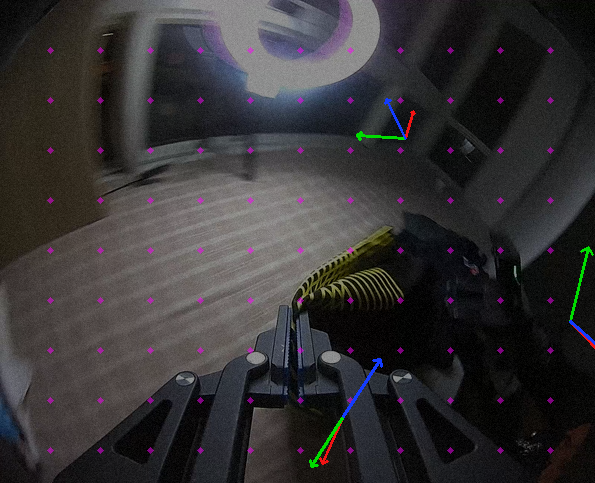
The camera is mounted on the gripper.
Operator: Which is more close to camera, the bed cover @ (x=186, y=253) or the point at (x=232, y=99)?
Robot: bed cover @ (x=186, y=253)
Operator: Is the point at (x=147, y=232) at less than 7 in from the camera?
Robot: Nope
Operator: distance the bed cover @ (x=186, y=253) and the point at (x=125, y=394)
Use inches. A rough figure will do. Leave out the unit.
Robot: 9
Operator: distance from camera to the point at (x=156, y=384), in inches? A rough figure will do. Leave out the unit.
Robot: 8
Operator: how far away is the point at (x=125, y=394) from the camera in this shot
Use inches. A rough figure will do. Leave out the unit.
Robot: 7
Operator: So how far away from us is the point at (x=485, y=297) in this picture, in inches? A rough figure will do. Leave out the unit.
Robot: 8
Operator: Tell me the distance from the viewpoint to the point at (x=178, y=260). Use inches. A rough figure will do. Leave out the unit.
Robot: 12
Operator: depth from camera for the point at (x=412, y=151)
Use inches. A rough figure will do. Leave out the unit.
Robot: 47
